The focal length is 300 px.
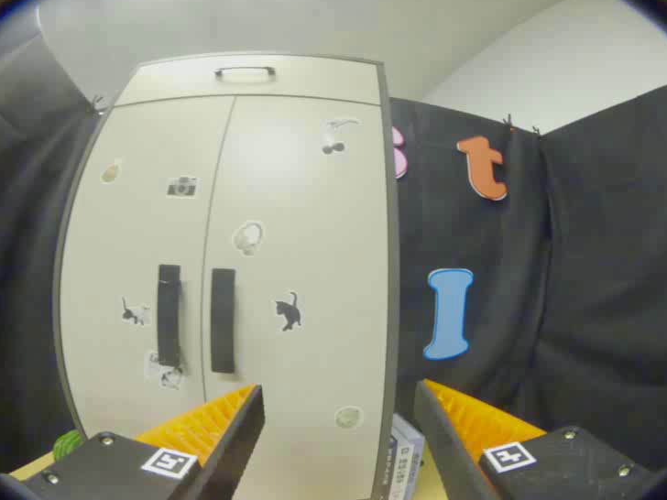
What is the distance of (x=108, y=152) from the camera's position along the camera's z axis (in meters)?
0.39

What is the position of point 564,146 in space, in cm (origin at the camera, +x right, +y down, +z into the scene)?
(88.1, -47.1, 79.3)

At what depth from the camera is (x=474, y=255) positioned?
0.83m

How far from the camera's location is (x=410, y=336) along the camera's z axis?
778 millimetres

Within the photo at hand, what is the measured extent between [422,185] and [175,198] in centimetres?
70.0

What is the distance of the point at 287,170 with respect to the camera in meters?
0.43

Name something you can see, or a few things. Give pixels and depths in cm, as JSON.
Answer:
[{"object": "beige double-door shoe cabinet", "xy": [234, 287], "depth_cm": 35.6}, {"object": "small white box", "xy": [403, 470], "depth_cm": 43.0}]

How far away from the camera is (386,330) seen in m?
0.41

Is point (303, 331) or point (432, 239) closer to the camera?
point (303, 331)

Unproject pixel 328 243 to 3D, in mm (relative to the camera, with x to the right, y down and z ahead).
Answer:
(-7, -11, 420)

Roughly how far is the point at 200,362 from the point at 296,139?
418 mm

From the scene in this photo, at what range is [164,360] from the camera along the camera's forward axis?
31.6 centimetres

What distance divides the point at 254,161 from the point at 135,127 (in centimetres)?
26.5

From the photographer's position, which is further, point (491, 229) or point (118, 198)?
point (491, 229)

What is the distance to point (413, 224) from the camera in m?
0.83

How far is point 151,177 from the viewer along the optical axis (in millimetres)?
397

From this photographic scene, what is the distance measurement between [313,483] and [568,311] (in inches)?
36.49
